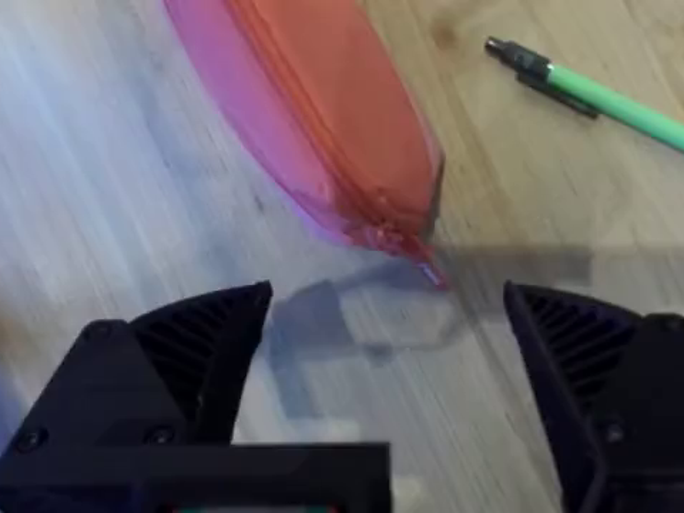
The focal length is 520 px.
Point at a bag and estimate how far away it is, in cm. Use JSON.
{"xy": [289, 59], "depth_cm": 19.2}
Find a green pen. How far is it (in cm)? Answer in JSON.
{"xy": [563, 84], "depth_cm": 25.0}
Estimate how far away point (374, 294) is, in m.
0.277
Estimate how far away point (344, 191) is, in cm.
19.8
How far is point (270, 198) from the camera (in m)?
0.282
